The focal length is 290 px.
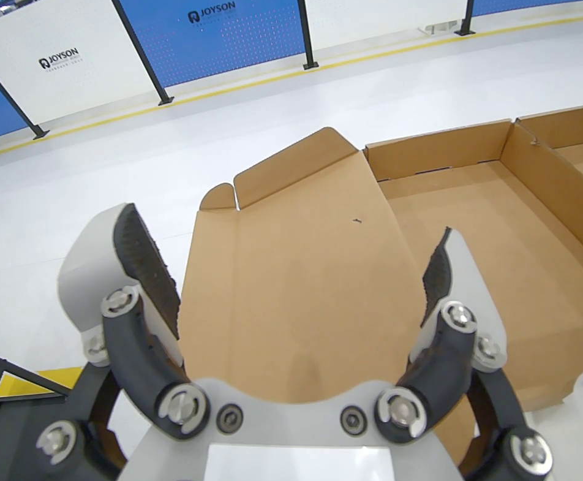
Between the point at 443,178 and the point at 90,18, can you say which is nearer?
the point at 443,178

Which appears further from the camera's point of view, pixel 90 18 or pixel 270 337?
pixel 90 18

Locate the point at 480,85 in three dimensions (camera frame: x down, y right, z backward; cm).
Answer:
(-102.6, 126.0, -183.2)

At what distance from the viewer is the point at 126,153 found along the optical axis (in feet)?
6.98

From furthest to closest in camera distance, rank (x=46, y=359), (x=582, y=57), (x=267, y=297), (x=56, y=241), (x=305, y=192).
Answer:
(x=582, y=57)
(x=56, y=241)
(x=46, y=359)
(x=305, y=192)
(x=267, y=297)

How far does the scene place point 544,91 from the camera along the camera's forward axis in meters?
1.67

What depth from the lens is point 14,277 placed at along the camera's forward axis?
1472 mm

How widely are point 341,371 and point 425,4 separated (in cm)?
314.5

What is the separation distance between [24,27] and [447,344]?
3.47m

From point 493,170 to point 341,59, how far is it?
2.60 metres

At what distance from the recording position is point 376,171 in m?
0.42

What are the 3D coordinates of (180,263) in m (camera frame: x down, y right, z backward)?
(0.104, -0.507, -1.345)

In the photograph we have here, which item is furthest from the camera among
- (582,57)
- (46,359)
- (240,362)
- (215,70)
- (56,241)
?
(215,70)

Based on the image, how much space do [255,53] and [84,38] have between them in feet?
4.73

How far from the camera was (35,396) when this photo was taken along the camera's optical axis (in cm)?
97.4

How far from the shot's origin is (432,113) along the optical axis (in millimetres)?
1732

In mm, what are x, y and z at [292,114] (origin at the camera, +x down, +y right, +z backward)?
(-903, 8, -2038)

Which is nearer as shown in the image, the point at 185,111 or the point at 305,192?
the point at 305,192

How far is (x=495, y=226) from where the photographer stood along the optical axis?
354mm

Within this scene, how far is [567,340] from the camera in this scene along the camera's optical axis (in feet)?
0.86

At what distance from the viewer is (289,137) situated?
1846mm

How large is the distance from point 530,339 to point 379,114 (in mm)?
1840

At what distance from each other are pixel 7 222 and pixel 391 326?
2520 mm
